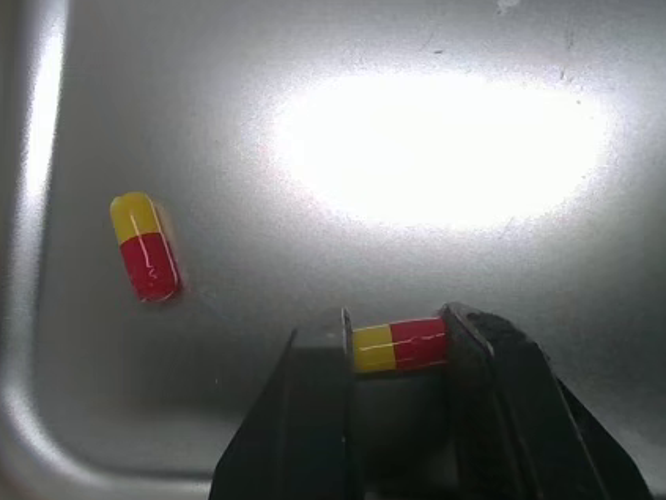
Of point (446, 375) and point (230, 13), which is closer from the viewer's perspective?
point (446, 375)

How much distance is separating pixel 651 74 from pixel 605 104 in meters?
0.010

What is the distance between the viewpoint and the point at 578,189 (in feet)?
0.357

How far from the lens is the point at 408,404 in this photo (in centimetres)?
10.2

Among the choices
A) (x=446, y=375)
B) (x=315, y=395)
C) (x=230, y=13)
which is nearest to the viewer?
(x=315, y=395)

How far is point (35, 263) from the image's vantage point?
0.115 m

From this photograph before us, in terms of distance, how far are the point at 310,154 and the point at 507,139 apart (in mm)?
35

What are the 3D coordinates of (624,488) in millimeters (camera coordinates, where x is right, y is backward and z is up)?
(30, -62, -25)

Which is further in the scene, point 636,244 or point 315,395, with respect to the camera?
point 636,244

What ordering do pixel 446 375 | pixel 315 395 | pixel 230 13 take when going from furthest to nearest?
pixel 230 13
pixel 446 375
pixel 315 395

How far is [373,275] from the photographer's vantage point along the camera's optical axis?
0.109 m

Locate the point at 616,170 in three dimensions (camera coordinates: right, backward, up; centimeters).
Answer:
(5.1, -10.9, 1.4)

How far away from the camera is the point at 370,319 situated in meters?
0.108

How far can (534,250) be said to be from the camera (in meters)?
0.108

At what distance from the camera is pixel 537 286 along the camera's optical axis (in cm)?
10.7

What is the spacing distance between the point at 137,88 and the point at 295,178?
0.115ft

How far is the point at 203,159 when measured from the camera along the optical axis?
0.115 metres

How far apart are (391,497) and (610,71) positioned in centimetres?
8.4

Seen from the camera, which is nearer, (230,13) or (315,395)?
(315,395)

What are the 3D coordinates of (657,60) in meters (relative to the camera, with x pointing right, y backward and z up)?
(0.059, -0.111, 0.034)

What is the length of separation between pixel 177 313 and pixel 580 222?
7.3cm

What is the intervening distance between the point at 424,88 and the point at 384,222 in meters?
0.026

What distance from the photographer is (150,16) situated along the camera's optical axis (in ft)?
0.393
